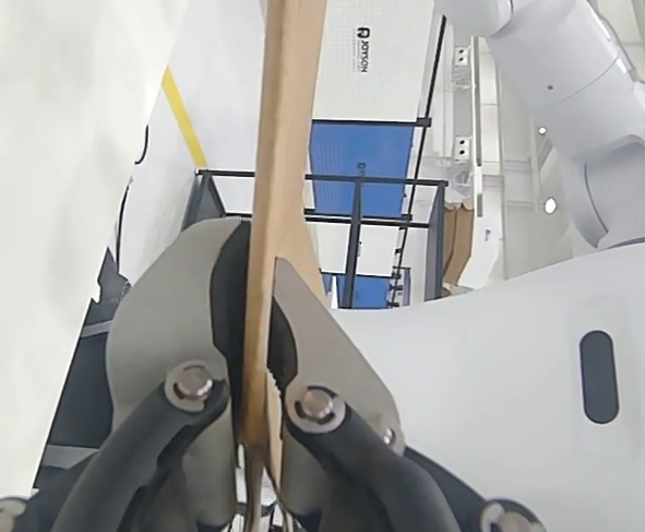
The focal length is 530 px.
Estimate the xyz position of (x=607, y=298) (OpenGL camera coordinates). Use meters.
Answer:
(0.220, -0.025, -0.426)

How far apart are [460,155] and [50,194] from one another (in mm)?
4788

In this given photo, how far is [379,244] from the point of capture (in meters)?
4.104

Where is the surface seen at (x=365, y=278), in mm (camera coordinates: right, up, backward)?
(331, -95, -4210)

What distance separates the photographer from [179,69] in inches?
81.37

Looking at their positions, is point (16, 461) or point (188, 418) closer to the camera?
point (188, 418)

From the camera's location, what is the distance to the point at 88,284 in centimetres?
40.6

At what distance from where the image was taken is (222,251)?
0.384 feet

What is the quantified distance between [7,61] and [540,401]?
0.437 meters

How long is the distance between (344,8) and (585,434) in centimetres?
355.8

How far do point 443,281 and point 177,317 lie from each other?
2007 mm

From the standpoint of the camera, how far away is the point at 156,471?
2.97 inches

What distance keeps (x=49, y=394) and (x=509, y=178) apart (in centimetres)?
521.7

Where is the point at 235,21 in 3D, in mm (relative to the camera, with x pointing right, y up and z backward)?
(-463, 1306, -2742)

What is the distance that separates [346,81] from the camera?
12.582 feet

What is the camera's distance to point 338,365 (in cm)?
9.8

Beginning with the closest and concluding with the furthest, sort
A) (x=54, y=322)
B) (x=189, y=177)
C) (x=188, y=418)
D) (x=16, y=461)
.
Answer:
1. (x=188, y=418)
2. (x=16, y=461)
3. (x=54, y=322)
4. (x=189, y=177)

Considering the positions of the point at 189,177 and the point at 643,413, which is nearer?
the point at 643,413

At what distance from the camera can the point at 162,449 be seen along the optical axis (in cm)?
7.7

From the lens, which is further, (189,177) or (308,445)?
(189,177)

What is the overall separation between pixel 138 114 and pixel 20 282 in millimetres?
221

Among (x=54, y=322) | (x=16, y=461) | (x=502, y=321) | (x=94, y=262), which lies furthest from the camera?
(x=502, y=321)

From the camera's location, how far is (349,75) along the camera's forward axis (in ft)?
12.479
